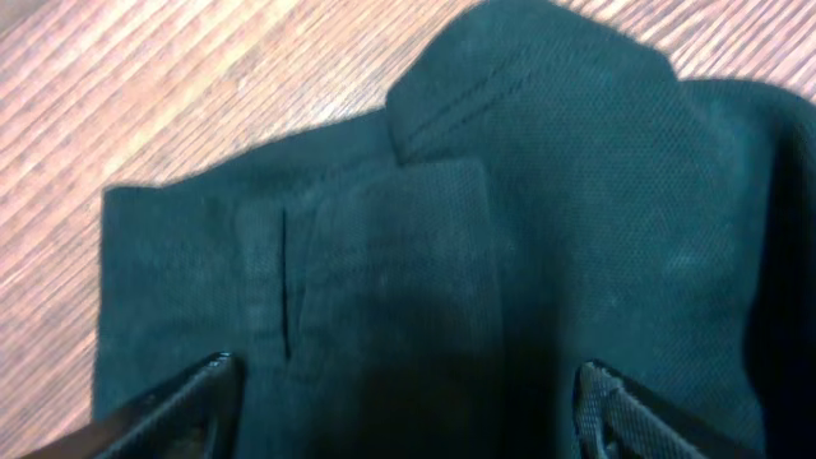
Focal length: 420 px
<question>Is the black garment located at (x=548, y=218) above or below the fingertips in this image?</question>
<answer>above</answer>
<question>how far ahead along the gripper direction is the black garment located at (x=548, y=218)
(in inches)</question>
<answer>0.8 in</answer>
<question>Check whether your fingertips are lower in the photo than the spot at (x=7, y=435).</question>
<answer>no</answer>
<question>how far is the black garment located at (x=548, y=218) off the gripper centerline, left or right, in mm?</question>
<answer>right by 34 mm</answer>
